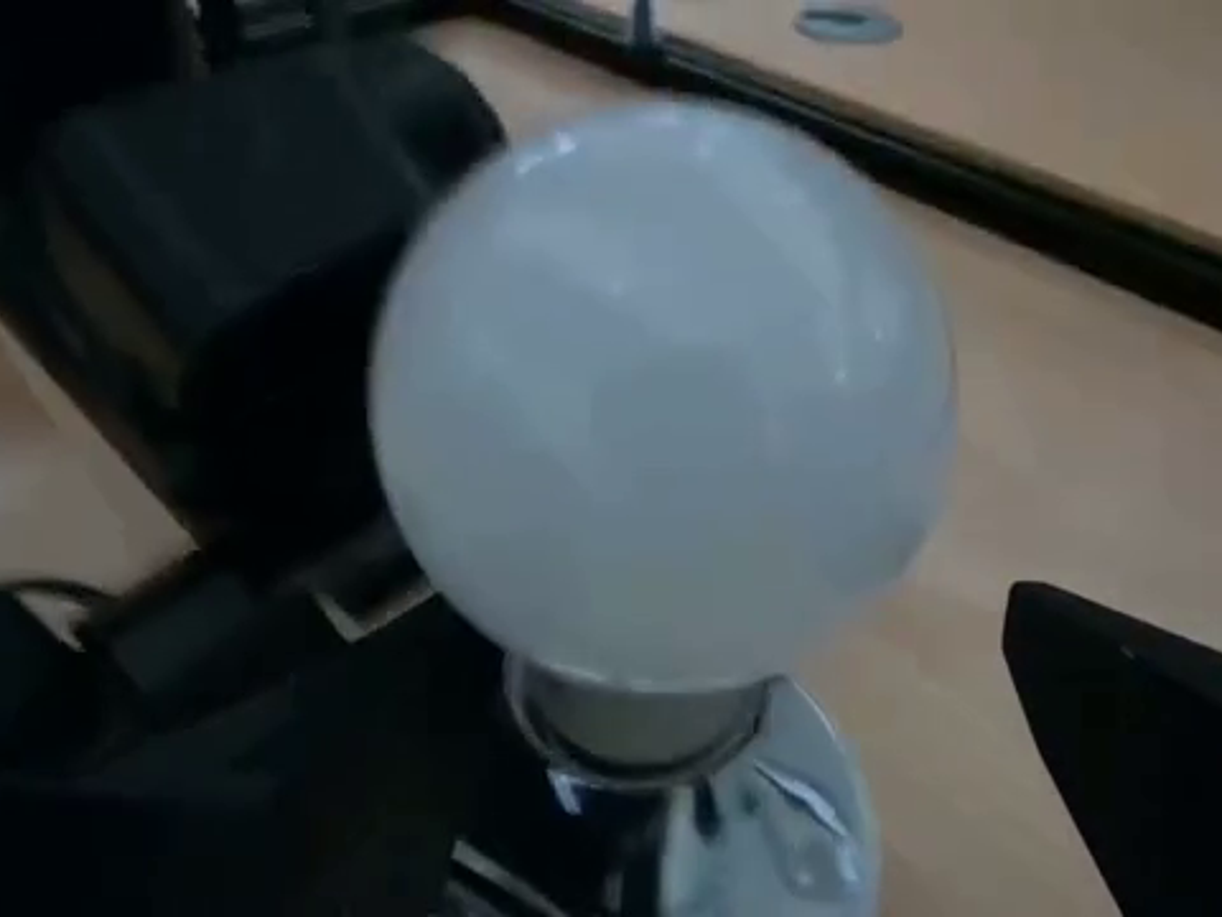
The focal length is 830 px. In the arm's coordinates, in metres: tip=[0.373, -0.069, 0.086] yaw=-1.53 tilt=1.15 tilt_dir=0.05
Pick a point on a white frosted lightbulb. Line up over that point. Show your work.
White frosted lightbulb: pixel (660, 406)
Going straight down, the gripper lands at: (760, 604)
Offset right in the image ~ -0.010 m
Offset up in the image ~ -0.012 m, after correcting for the viewing angle (in raw pixels, the point is above the landing spot)
Image right, in the arm's axes = (cos(yaw), sin(yaw)) = (cos(-1.53), sin(-1.53)) = (0.041, -0.999)
Image up, in the arm's axes = (-sin(yaw), cos(yaw)) = (0.999, 0.041)
Move = offset right * image right + offset up * image up = -0.010 * (0.041, -0.999) + (-0.012) * (0.999, 0.041) = (-0.012, 0.009) m
New position = tip + move = (0.373, -0.069) + (-0.012, 0.009) = (0.361, -0.060) m
Distance to move = sqrt((-0.012)**2 + 0.009**2) = 0.015 m
Already lined up (within 0.02 m)? 0.015 < 0.02, so yes
